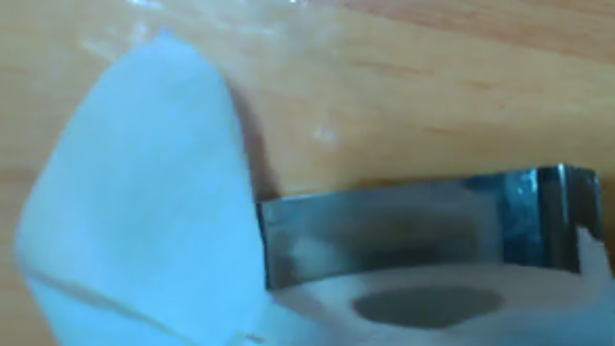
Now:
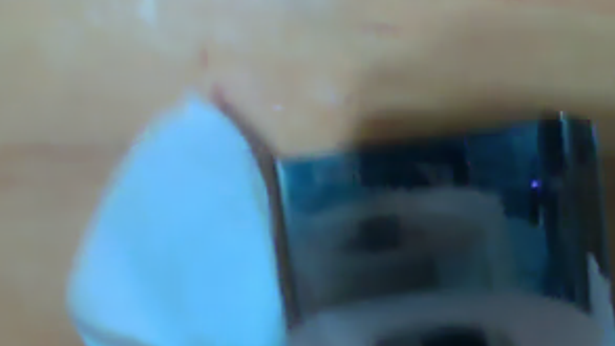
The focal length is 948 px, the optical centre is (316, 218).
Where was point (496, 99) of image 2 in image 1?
[499, 148]
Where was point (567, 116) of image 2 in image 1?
[567, 166]
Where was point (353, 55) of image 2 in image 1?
[353, 95]
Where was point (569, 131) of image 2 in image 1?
[568, 177]
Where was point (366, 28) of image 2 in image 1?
[368, 68]
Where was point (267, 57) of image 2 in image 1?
[264, 93]
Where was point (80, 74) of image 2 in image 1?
[68, 100]
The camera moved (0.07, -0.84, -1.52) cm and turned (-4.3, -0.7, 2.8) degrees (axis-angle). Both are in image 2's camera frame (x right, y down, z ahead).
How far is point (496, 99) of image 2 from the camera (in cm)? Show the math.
In image 1: (499, 148)
Lens distortion: small
Without the rotation = (499, 148) rotated by (4.3, 0.7, -2.8) degrees = (507, 66)
Parallax in y = 66 - 99 = -33 px
Pixels from centre = 66 - 218 = -152 px
Depth = (focal length * move down - pixels from centre * move ahead) / parallax = (948 * (-0.84) - (-152) * (-1.52)) / (-33) = (-796.32 - 231.04) / (-33) = -1027.36 / (-33) = 31.1 cm
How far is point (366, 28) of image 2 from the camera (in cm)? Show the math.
In image 1: (368, 68)
Lens distortion: small
Without the rotation = (368, 68) rotated by (4.3, 0.7, -2.8) degrees = (371, -9)
Parallax in y = -9 - 28 = -37 px
Pixels from centre = -9 - 218 = -227 px
Depth = (focal length * move down - pixels from centre * move ahead) / parallax = (948 * (-0.84) - (-227) * (-1.52)) / (-37) = (-796.32 - 345.04) / (-37) = -1141.36 / (-37) = 30.8 cm
